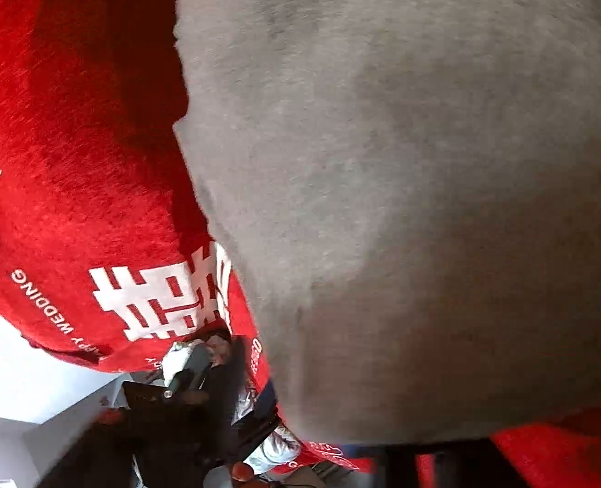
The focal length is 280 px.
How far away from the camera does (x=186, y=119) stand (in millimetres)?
210

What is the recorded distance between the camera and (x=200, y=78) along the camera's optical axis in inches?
6.62

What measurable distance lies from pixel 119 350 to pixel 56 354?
0.208 meters

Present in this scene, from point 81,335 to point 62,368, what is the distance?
977 millimetres

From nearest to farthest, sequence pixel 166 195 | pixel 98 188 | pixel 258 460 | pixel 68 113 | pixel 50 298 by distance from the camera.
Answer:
pixel 68 113, pixel 98 188, pixel 166 195, pixel 50 298, pixel 258 460

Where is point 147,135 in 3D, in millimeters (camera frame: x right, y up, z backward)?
(-149, 112, -239)

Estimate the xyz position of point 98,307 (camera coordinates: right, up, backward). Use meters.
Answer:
(-0.412, -0.120, -0.463)

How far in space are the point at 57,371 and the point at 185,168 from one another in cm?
155.7

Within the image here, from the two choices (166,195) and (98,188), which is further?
(166,195)

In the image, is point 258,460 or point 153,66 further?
point 258,460

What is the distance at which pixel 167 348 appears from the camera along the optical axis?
28.75 inches

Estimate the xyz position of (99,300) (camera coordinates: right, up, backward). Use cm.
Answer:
(-39.4, -10.2, -44.9)

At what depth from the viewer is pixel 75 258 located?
1.144ft

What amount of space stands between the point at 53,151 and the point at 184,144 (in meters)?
0.139

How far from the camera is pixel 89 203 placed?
263 millimetres

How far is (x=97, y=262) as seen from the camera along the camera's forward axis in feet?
1.218

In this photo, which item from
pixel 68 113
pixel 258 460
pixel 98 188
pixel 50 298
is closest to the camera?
pixel 68 113

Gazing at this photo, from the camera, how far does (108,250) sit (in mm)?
357

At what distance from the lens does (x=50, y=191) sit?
22.0 centimetres

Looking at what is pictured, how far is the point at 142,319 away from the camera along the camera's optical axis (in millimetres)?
549

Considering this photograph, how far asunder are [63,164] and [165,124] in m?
0.115

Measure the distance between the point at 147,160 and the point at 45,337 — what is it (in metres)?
0.595

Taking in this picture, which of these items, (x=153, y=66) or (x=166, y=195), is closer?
(x=153, y=66)
